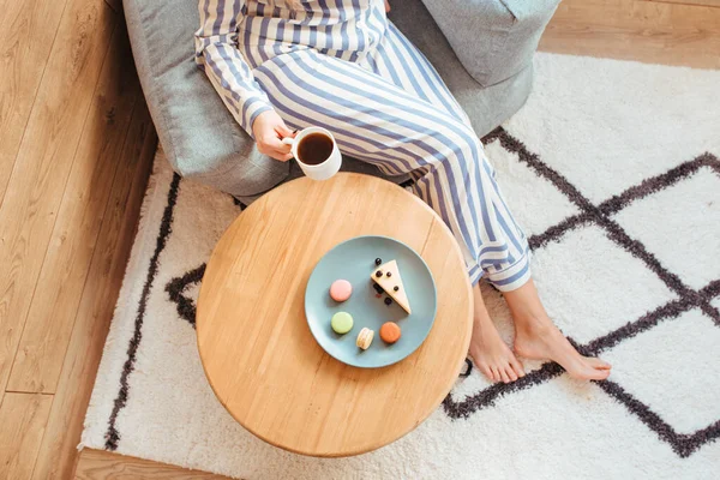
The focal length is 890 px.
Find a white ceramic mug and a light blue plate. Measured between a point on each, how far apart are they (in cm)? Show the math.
White ceramic mug: at (321, 167), depth ≈ 164.5 cm
Light blue plate: at (367, 303), depth ≈ 175.5 cm
Offset in the image plane ≈ 27.4 cm
Depth offset = 175.5 − 164.5 = 11.0 cm
Straight-line distance = √(offset in the image plane² + depth offset²) = √(27.4² + 11.0²) = 29.5 cm
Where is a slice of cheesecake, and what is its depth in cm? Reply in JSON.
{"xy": [391, 283], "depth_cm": 173.1}
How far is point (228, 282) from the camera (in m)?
1.780
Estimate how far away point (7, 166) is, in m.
1.800
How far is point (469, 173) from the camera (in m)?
1.855
